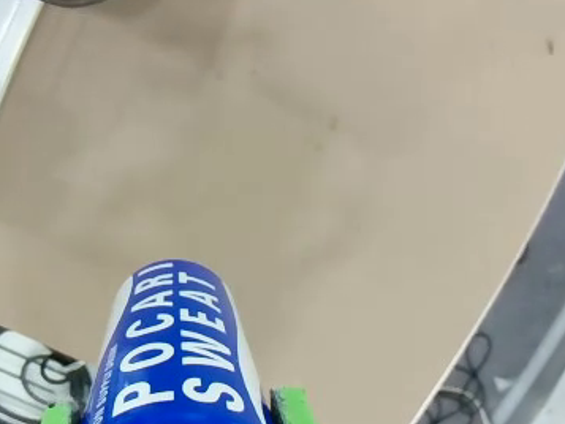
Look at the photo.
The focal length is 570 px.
From the camera's point of view, which is nearer: the point at (171,227) or the point at (481,333)?
point at (171,227)
Where along the depth axis is the point at (455,151), counting from the camera? (in inches) Number only.
19.9
Please identify which of the point at (379,13) and the point at (371,423) is nearest the camera.
point at (379,13)
Distance between the point at (379,13) and the point at (371,423) please
(in inches) Number only.
15.5
How far off is the point at (488,329) from the point at (481,333)? (in inches) Number only.
1.1
